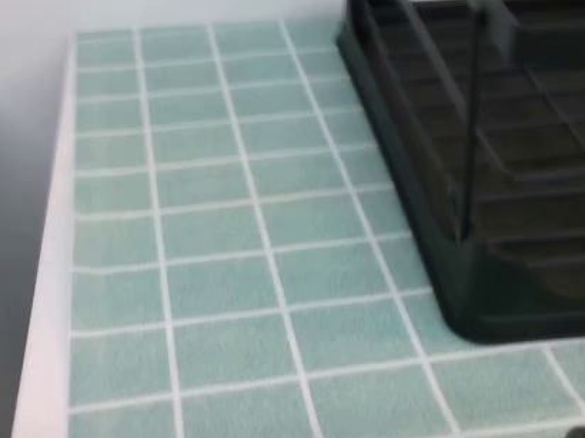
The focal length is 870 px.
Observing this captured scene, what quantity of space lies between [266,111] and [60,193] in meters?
0.127

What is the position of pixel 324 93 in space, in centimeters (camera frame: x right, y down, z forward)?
(1.9, -7.3, 50.9)

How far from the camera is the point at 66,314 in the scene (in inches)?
13.99

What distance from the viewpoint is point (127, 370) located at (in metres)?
0.330

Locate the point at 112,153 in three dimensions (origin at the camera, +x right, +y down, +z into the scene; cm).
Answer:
(-9.4, -3.4, 45.7)

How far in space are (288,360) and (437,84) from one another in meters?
0.225

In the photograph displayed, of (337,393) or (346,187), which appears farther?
(346,187)

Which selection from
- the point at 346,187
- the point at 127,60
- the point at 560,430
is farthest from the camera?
the point at 127,60

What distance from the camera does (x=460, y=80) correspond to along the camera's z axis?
0.502 meters

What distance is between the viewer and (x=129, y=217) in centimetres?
41.1

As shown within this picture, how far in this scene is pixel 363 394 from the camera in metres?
0.318

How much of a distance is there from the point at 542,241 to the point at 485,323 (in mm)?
58

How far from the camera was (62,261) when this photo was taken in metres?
0.384

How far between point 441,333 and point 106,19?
335 mm

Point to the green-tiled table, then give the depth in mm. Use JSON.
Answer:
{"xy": [254, 347], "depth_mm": 339}

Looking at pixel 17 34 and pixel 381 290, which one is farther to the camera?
pixel 17 34

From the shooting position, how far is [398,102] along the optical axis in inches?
17.34

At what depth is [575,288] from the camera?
331mm
